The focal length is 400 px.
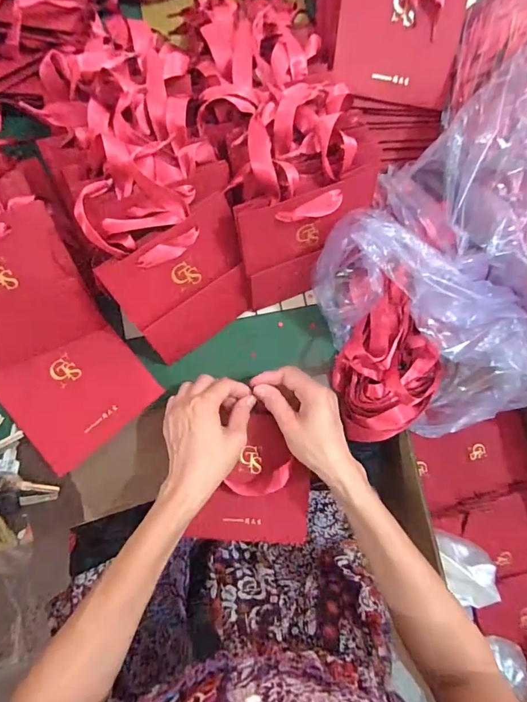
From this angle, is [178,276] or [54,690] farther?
[178,276]

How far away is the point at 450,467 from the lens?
0.785 metres

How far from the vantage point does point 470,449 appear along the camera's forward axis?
2.592ft

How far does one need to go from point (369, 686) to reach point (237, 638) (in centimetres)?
13.5

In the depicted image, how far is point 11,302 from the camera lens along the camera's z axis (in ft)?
1.313

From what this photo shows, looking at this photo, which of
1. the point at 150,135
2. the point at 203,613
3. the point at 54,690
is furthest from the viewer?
the point at 203,613

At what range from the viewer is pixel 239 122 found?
40.0cm

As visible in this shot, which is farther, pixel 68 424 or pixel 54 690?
pixel 68 424

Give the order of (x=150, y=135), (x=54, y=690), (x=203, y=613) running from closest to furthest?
(x=54, y=690), (x=150, y=135), (x=203, y=613)

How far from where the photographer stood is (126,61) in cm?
37.5

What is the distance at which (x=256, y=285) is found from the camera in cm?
43.8

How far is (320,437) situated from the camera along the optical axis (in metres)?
0.394

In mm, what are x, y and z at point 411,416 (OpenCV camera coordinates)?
(162, 72, 443)

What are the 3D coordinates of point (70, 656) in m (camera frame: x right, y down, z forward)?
(-0.151, 0.238, 0.304)

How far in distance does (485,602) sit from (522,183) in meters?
0.588

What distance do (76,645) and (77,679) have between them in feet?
0.075

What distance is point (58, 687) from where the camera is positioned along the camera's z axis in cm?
29.2

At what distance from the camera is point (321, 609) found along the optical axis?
44.4cm

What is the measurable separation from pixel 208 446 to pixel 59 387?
184 millimetres

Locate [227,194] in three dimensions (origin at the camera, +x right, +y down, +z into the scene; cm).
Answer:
(-3.5, -15.2, 39.1)

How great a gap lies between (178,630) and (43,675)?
5.75 inches

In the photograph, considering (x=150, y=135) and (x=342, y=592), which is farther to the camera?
(x=342, y=592)

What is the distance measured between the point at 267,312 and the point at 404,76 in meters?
0.302
